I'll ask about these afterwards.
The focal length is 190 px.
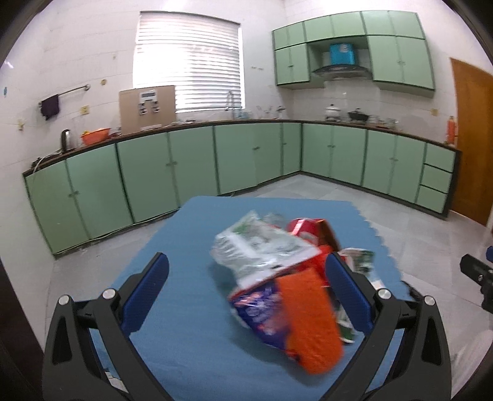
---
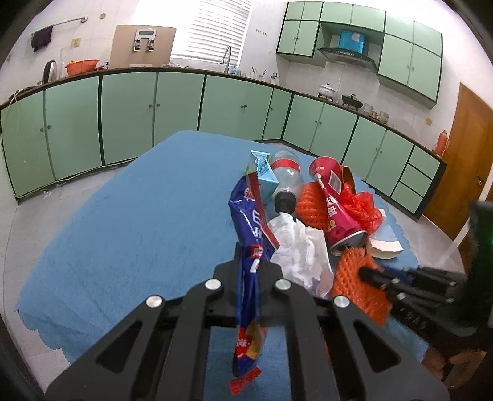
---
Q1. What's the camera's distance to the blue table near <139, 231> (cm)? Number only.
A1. 19.3

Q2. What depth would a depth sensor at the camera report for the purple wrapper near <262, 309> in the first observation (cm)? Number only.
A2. 19.8

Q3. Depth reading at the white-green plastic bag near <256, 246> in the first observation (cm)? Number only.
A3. 31.7

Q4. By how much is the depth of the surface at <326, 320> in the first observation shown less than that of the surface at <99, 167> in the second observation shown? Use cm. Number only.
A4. 93.0

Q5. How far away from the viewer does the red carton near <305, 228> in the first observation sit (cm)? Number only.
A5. 31.2

